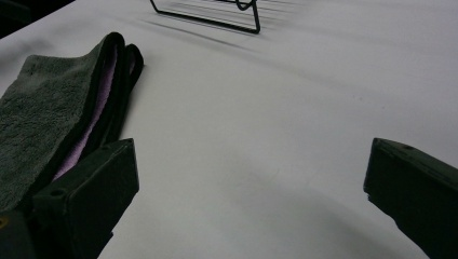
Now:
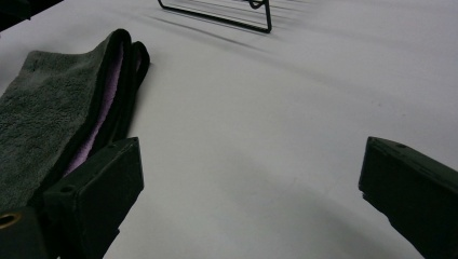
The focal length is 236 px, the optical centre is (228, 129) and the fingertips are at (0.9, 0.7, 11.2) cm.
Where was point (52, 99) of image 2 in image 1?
[48, 101]
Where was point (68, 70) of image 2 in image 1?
[65, 73]
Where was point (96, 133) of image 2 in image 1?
[90, 131]
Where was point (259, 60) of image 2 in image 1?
[248, 60]
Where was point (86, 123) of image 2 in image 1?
[81, 122]
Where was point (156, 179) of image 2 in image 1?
[151, 180]
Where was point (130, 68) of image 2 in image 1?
[124, 70]
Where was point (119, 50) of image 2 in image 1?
[113, 52]
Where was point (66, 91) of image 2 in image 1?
[62, 92]
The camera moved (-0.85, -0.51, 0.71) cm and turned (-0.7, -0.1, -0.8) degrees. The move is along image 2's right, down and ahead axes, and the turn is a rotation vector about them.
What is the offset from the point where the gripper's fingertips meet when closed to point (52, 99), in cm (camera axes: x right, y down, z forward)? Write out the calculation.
In image 1: (48, 101)
Lens distortion: small
With the camera's turn undone = (48, 101) rotated by (0.7, 0.1, 0.8) degrees = (49, 96)
Parallax in x = 49 - 52 = -3 px, too small to triangulate
Depth: about 22.2 cm
Right of the camera: about -16.8 cm
Down from the camera: about -2.8 cm
From the fingertips = (right, down, depth) - fingertips = (-16.8, -2.8, 22.2) - (0.9, 0.7, 11.2) = (-17.7, -3.5, 11.0) cm
Between the fingers? no
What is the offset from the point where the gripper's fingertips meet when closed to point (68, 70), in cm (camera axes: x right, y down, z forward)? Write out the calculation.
In image 1: (65, 73)
Lens distortion: small
With the camera's turn undone = (65, 73) rotated by (0.7, 0.1, 0.8) degrees = (66, 68)
Parallax in x = 66 - 68 = -2 px, too small to triangulate
Depth: about 25.4 cm
Right of the camera: about -17.4 cm
Down from the camera: about -6.4 cm
From the fingertips = (right, down, depth) - fingertips = (-17.4, -6.4, 25.4) - (0.9, 0.7, 11.2) = (-18.3, -7.1, 14.2) cm
Between the fingers? no
